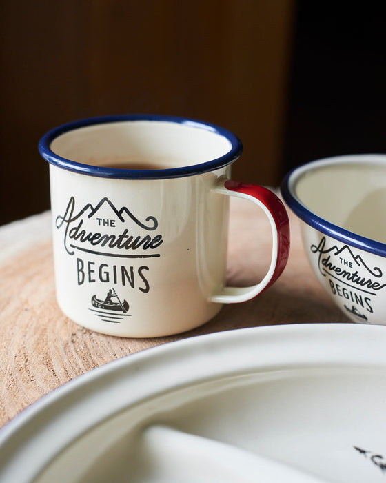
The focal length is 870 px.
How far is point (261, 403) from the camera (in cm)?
36.9
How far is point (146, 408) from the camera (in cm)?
35.0
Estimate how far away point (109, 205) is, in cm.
38.5
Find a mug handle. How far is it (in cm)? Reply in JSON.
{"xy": [277, 237], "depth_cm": 39.9}
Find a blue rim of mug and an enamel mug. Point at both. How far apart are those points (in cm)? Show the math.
Blue rim of mug: at (138, 173), depth ≈ 37.7 cm
Enamel mug: at (148, 223), depth ≈ 38.8 cm
Gap across the image ≈ 2.2 cm
Depth gap = 38.8 - 37.7 = 1.1 cm
Total distance = √(gap across the image² + depth gap²) = √(2.2² + 1.1²) = 2.5 cm
